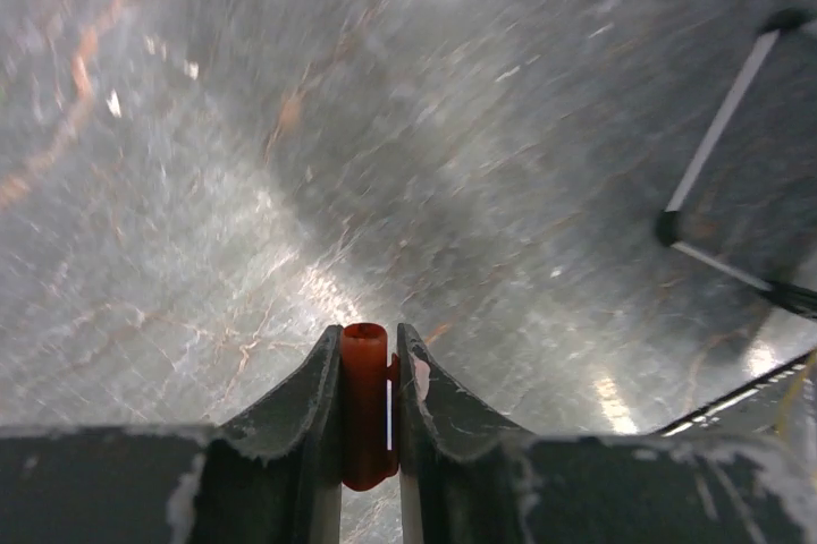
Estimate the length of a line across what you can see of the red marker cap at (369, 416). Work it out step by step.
Real span ≈ 3.9 cm
Edges: (369, 323), (369, 489)
Span in pixels = 489 - 323 = 166 px
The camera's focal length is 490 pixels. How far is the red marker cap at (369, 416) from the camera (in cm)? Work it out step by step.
Distance = focal length * real span / span in pixels = 490 * 3.9 / 166 = 11.5 cm
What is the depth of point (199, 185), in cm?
28.9
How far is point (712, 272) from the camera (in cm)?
34.4
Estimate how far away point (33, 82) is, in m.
0.264
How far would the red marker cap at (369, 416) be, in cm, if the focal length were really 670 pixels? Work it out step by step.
Distance = focal length * real span / span in pixels = 670 * 3.9 / 166 = 15.7 cm
